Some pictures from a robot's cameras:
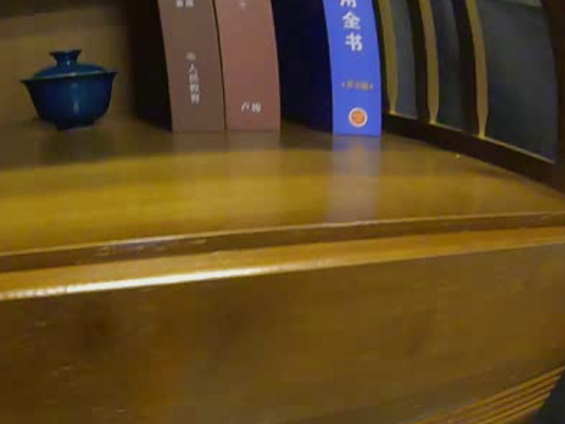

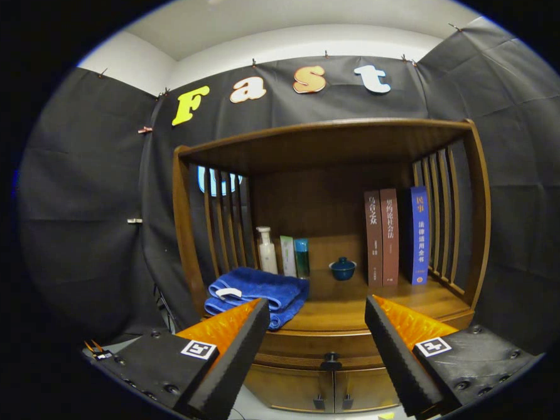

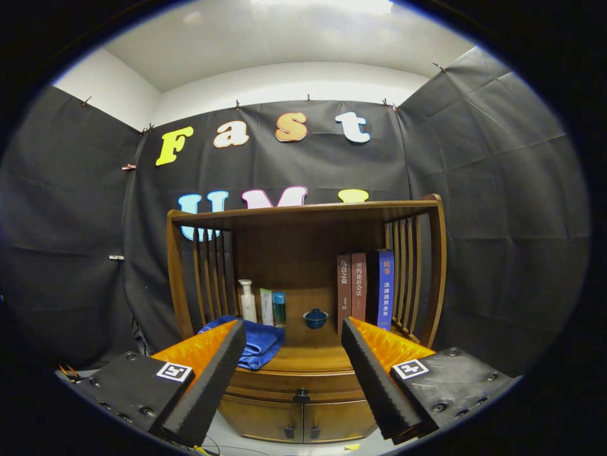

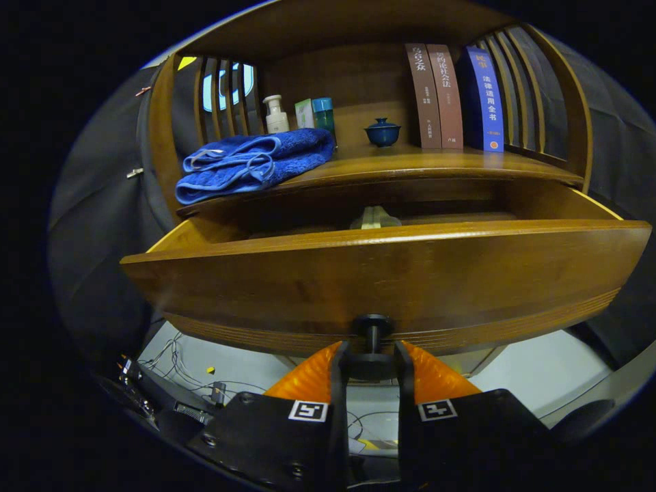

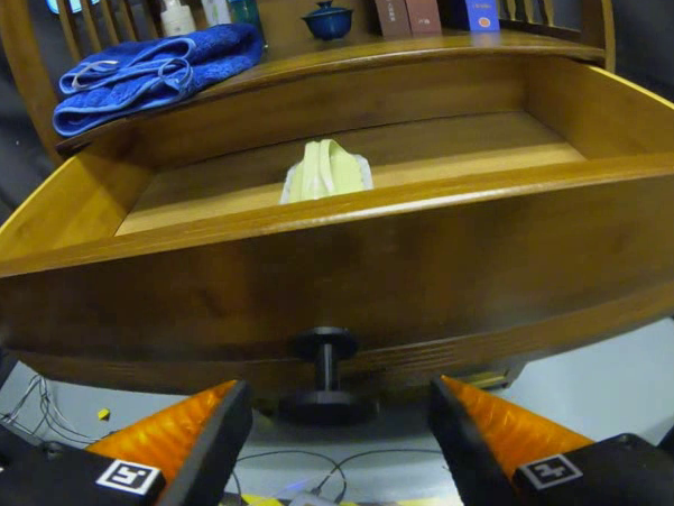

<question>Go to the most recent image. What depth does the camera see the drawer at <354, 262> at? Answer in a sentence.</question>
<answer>The distance between the lens and the drawer at <354, 262> is 109 mm.</answer>
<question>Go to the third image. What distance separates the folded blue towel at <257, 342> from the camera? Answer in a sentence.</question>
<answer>Seen from the camera, the folded blue towel at <257, 342> lies at a depth of 379 mm.</answer>
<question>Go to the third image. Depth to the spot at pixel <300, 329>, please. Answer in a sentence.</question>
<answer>Seen from the camera, the spot at pixel <300, 329> lies at a depth of 552 mm.</answer>
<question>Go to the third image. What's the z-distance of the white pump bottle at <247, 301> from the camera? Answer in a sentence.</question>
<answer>Measured from the camera, the white pump bottle at <247, 301> is 575 mm away.</answer>
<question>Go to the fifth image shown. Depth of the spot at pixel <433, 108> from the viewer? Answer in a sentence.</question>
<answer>From where the picture was taken, the spot at pixel <433, 108> is about 372 mm away.</answer>
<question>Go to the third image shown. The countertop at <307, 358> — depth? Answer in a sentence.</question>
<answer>The depth at the countertop at <307, 358> is 386 mm.</answer>
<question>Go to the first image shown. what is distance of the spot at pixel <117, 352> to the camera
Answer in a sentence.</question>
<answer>The range from the camera to the spot at pixel <117, 352> is 103 mm.</answer>
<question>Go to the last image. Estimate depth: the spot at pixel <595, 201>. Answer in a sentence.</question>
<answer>The range from the camera to the spot at pixel <595, 201> is 94 mm.</answer>
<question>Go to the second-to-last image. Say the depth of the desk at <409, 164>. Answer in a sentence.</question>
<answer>The camera's distance to the desk at <409, 164> comes out to 201 mm.</answer>
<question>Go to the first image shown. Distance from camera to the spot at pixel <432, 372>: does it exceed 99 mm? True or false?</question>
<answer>true</answer>
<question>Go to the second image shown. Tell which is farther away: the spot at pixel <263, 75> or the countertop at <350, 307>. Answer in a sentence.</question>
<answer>Of the spot at pixel <263, 75> and the countertop at <350, 307>, the one with the larger depth is the spot at pixel <263, 75>.</answer>
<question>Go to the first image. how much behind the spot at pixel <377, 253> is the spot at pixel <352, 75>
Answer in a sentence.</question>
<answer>Relative to the camera, the spot at pixel <352, 75> is deeper than the spot at pixel <377, 253> by 190 mm.</answer>
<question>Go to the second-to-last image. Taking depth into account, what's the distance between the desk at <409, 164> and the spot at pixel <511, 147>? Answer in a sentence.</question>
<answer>The direct distance between the desk at <409, 164> and the spot at pixel <511, 147> works out to 269 mm.</answer>
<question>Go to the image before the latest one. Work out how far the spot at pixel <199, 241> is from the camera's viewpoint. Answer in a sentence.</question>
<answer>Judging by eye, the spot at pixel <199, 241> is 281 mm from the camera.</answer>
